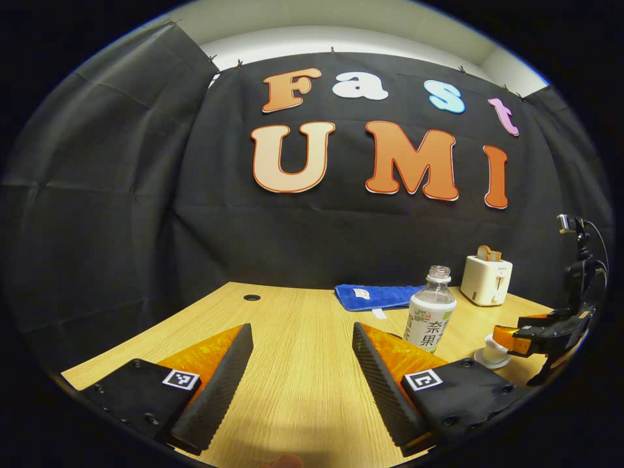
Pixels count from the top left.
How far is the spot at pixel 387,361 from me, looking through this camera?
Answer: Maybe 9.1 centimeters.
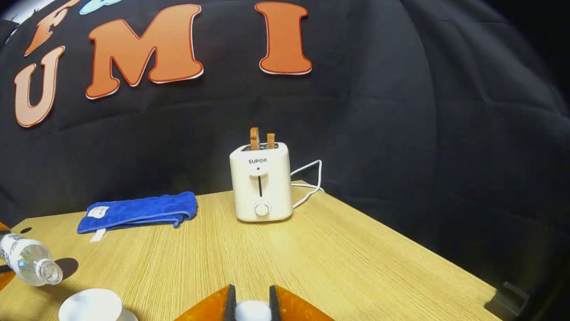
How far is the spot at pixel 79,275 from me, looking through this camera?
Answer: Maybe 20.2 centimeters.
